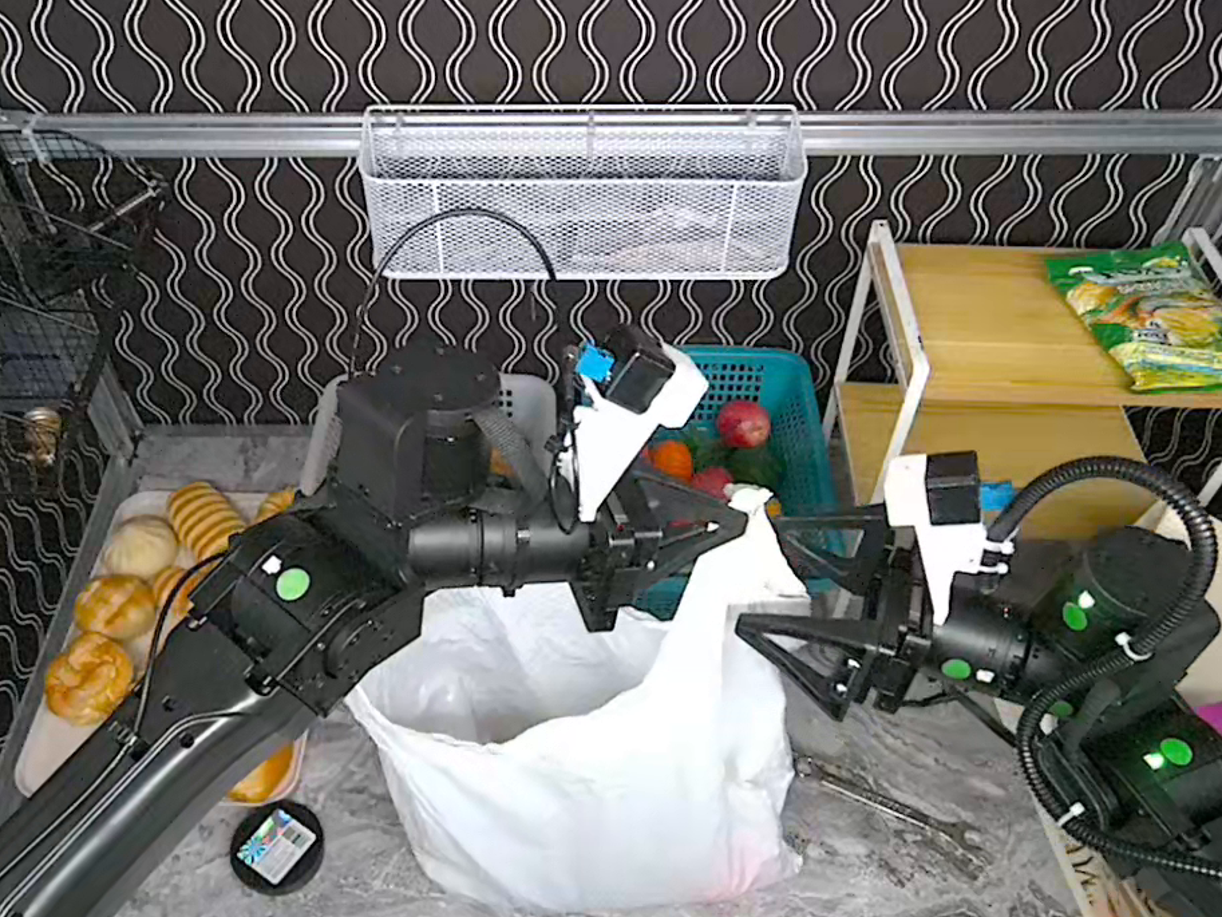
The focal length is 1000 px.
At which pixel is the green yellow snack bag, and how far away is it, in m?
(1167, 328), 0.801 m
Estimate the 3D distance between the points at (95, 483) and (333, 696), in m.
0.90
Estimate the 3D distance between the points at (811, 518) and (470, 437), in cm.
27.1
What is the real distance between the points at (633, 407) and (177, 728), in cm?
25.2
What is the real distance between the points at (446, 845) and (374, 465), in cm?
42.9
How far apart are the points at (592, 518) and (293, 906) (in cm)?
54.9
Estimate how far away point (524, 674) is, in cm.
83.9
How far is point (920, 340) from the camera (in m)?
0.80
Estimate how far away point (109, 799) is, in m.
0.41
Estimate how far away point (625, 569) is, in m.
0.49
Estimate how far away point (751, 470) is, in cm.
113.4
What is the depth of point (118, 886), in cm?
42.7
